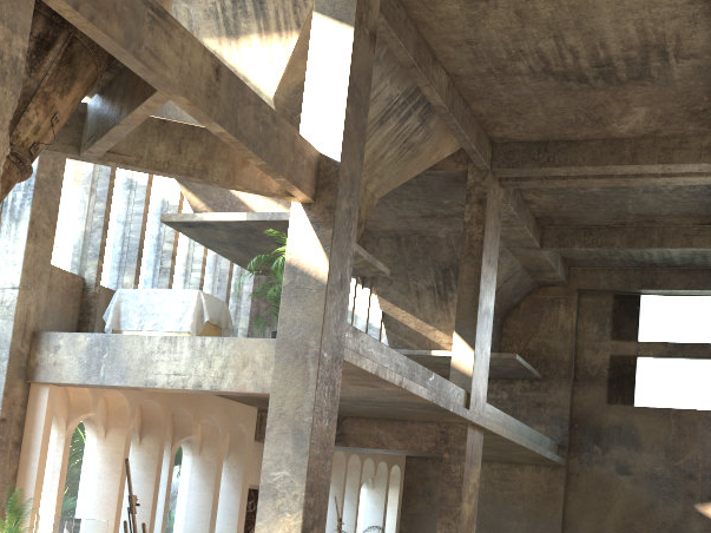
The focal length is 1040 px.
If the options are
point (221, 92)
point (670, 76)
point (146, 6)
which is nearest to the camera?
point (146, 6)

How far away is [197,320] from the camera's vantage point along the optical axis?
14550mm

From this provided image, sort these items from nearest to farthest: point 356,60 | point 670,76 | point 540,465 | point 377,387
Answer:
point 356,60 → point 377,387 → point 670,76 → point 540,465

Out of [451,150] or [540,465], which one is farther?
[540,465]

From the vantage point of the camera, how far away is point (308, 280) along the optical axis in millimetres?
12845

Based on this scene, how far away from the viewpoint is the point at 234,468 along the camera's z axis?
19661mm

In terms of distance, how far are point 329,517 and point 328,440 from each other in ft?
38.7

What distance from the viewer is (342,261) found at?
13.2m

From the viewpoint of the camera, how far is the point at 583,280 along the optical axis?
28422 millimetres

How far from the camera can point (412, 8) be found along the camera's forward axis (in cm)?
1574

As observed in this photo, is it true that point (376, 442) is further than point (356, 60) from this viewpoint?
Yes

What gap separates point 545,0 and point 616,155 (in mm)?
5176

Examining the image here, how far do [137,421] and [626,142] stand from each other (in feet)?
33.5

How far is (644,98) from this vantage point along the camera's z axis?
17.7m

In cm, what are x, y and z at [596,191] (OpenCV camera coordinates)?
(520, -161, 2246)

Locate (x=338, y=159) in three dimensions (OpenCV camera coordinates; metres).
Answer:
(-0.20, -1.31, 13.14)

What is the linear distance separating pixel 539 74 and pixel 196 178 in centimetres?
711

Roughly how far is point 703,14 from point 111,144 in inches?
335

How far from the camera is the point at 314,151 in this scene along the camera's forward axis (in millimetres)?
13063

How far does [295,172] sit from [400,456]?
1641 centimetres

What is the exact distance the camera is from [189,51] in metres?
10.4

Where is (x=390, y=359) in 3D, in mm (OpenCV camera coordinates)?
(531, 1391, 15499)

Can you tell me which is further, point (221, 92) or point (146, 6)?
point (221, 92)
